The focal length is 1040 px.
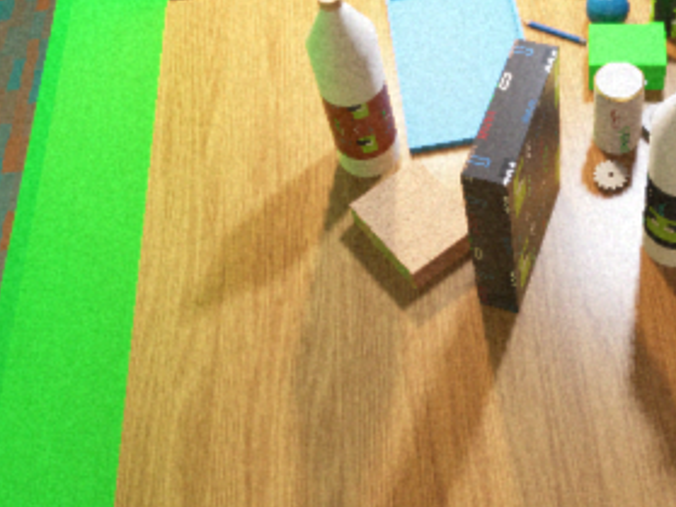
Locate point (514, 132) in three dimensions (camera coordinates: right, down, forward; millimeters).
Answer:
(187, -128, 1082)

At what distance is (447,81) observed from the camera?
1.494 metres

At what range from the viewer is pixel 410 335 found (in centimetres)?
129.7

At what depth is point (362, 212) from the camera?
4.448ft

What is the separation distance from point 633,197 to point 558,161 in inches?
4.82

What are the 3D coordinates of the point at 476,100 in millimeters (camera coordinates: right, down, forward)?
(197, -218, 1465)

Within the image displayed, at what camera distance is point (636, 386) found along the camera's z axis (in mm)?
1207

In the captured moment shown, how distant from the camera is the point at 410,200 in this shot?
135.2 centimetres

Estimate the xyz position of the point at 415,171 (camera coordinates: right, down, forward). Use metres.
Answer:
(0.103, -0.109, 1.374)

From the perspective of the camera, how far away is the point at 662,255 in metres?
1.264

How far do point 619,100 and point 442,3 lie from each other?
1.337 ft

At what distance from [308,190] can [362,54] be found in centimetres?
26.2

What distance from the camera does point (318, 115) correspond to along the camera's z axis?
1.507 meters

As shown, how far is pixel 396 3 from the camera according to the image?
1594 mm

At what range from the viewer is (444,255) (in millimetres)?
1312
